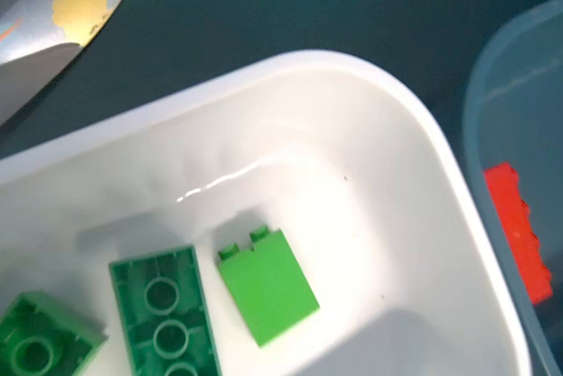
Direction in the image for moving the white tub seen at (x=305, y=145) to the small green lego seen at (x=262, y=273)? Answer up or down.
Down.

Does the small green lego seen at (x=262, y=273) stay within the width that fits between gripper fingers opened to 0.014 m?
No.

